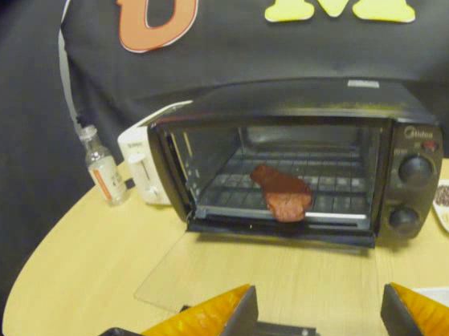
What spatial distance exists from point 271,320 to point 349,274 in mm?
113

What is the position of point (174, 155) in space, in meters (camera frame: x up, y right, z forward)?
(0.020, -0.067, 0.343)

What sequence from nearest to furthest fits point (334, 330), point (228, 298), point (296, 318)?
point (228, 298) → point (334, 330) → point (296, 318)

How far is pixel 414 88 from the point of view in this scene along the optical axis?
463 mm

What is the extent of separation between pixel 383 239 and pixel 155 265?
0.332m

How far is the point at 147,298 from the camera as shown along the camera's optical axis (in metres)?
0.308

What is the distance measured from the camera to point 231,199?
1.253ft

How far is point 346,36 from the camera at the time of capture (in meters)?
0.483

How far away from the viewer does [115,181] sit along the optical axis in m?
0.539

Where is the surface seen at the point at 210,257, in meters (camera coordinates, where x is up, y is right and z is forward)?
(-0.139, -0.026, 0.349)

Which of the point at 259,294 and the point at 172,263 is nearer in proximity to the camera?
the point at 259,294

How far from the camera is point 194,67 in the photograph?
0.641 meters

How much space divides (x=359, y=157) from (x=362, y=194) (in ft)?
0.413

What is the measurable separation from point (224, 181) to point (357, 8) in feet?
1.712

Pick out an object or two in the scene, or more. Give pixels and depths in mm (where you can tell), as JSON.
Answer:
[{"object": "white appliance", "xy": [144, 173], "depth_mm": 462}, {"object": "wire rack", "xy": [333, 177]}, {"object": "small bottle", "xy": [104, 173], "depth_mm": 519}, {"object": "white tray", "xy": [441, 295], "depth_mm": 156}]

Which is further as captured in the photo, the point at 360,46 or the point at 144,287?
the point at 360,46

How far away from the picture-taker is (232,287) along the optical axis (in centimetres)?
29.1

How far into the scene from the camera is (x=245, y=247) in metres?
0.349
